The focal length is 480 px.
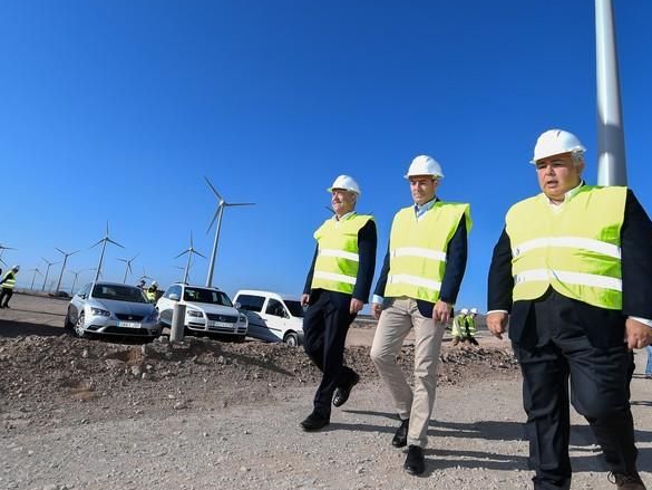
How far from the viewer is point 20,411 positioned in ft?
12.9

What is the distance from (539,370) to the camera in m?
2.60

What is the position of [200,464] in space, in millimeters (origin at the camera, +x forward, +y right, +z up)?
(2942, -783, -1365)

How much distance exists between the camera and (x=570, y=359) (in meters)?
2.49

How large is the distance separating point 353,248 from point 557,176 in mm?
1929

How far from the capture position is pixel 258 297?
15505mm

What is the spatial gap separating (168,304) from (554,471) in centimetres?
1251

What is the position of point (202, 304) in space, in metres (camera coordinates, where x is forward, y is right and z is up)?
(13.10, -3.42, -1.64)

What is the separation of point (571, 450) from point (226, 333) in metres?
10.1

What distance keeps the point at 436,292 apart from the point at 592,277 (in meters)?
1.16

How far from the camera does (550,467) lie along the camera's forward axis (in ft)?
8.16

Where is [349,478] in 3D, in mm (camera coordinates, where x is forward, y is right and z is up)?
(2887, 140, -1408)

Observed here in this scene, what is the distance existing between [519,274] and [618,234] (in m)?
0.54

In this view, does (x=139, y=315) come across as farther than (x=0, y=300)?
No

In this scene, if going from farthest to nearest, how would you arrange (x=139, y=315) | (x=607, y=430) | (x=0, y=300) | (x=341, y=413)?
(x=0, y=300) → (x=139, y=315) → (x=341, y=413) → (x=607, y=430)

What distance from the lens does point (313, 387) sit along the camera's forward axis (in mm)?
6108

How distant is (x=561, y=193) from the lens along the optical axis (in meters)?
2.78

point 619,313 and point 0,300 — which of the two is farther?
point 0,300

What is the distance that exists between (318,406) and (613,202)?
8.77 ft

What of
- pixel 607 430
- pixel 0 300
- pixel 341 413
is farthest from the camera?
pixel 0 300

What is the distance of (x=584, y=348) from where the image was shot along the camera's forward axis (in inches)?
94.9

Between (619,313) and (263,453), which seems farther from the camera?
(263,453)

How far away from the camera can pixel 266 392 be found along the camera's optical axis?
216 inches
